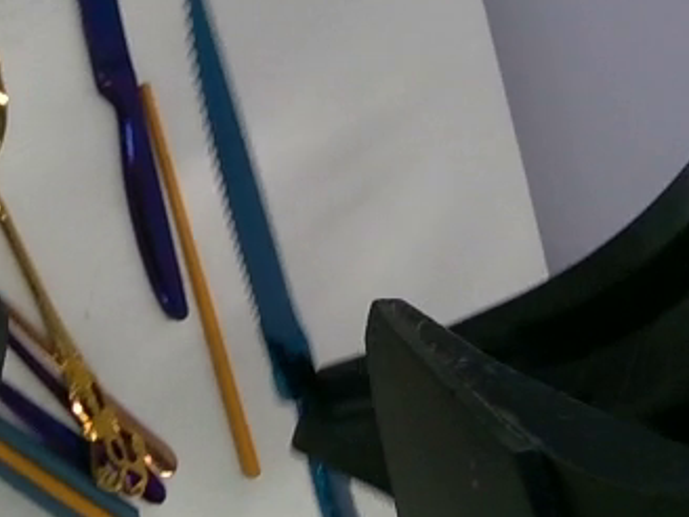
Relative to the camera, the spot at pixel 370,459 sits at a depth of 21 cm.
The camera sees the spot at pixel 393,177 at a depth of 49 cm.
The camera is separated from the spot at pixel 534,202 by 69 cm.
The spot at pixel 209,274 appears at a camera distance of 36 cm.
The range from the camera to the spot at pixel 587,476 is 7 cm.
